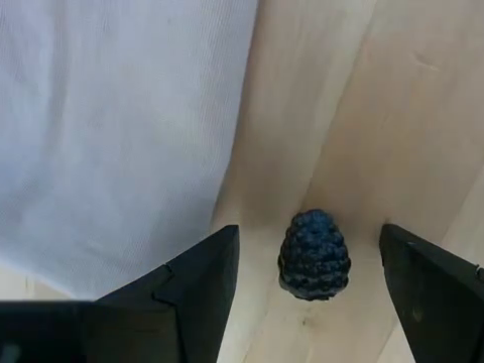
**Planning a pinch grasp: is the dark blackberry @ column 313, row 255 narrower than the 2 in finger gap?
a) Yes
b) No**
a

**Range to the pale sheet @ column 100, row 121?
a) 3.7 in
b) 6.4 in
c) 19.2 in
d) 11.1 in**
a

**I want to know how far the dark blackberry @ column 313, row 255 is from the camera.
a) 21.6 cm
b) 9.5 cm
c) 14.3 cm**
b

